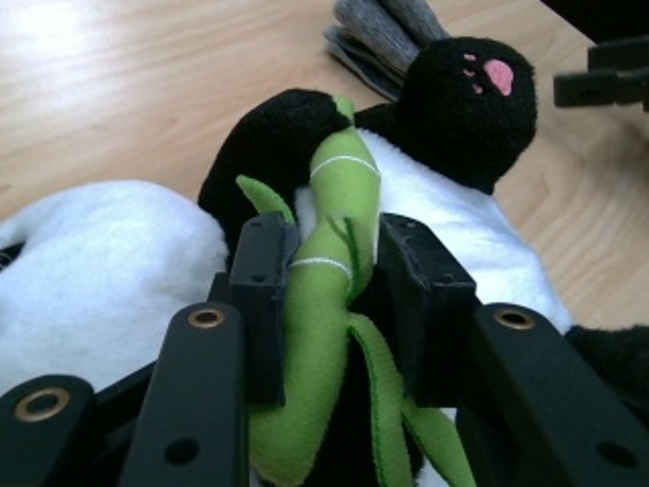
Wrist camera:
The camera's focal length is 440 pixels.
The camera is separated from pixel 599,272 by 0.293 meters.
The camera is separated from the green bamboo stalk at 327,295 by 0.096 meters.
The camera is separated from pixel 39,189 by 0.216 meters.
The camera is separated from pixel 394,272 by 0.096 meters.
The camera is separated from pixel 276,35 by 0.326 meters.
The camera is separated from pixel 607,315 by 0.277 meters.
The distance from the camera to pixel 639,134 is 0.383 meters.
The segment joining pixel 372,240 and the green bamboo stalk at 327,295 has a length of 0.026 meters.
